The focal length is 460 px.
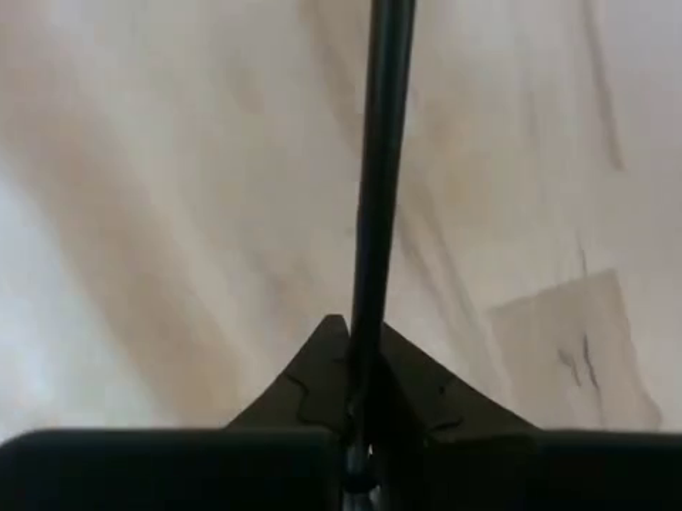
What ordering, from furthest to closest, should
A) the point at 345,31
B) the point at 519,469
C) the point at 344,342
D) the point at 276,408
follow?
the point at 345,31
the point at 344,342
the point at 276,408
the point at 519,469

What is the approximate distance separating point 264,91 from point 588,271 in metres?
0.115

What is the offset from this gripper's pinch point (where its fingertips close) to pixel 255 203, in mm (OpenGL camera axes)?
(-31, 35, -36)

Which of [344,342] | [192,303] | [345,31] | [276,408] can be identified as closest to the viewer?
[276,408]

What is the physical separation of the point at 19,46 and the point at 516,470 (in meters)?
0.167

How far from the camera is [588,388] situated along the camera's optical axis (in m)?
0.162

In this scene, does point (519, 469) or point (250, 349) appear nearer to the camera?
point (519, 469)

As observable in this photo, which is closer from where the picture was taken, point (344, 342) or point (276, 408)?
point (276, 408)

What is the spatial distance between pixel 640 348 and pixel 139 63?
7.18 inches

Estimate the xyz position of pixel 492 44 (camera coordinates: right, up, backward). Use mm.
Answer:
(42, 59, -131)

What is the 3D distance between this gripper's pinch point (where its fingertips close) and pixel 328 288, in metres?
0.045

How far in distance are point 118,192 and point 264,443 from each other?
5.28 inches

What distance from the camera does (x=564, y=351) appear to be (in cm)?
15.8

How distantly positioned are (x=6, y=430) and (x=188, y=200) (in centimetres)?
12.7

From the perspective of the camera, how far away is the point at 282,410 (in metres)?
0.062

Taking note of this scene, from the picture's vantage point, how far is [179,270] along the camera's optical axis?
15.3 cm

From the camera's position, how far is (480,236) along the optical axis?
0.147 meters

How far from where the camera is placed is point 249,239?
0.490 ft

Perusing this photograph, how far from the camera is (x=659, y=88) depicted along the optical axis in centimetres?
13.3

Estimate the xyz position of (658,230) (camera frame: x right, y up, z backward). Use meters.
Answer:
(0.096, 0.008, -0.145)

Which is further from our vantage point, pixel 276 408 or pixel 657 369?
pixel 657 369

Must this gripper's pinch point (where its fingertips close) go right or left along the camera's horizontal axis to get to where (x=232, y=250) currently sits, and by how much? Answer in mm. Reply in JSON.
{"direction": "left", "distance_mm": 39}

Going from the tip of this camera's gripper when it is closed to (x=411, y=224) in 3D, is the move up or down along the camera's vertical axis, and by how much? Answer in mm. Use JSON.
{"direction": "up", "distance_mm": 28}

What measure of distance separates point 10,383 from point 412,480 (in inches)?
6.80

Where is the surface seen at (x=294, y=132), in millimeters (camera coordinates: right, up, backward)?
(-14, 37, -139)

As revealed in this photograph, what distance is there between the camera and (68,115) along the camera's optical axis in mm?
139

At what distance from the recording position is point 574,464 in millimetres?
37
